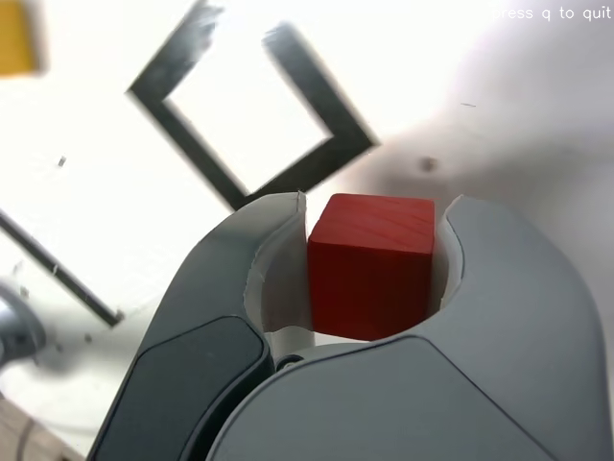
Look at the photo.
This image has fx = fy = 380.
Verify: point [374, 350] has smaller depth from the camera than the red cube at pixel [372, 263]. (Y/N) Y
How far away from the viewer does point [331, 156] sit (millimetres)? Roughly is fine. about 199 mm
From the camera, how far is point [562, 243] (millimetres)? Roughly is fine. about 190 mm
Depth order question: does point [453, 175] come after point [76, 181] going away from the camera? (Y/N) N
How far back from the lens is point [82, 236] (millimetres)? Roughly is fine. about 282 mm
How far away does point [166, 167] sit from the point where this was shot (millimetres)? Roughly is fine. about 230 mm
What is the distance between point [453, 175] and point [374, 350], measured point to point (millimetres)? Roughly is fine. about 147 mm
